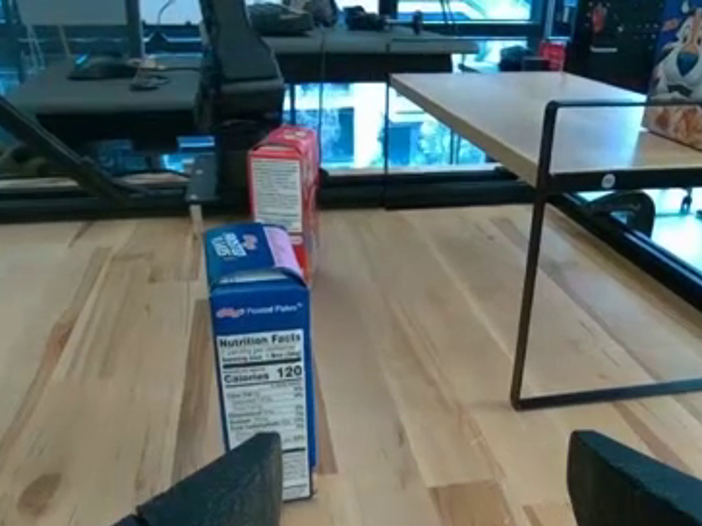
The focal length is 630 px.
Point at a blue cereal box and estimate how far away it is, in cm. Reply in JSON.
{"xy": [256, 283], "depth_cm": 25.6}
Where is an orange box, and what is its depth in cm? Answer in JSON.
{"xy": [281, 155], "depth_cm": 45.9}
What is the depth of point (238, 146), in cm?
67.4
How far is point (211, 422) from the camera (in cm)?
37.6
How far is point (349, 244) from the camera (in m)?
0.639
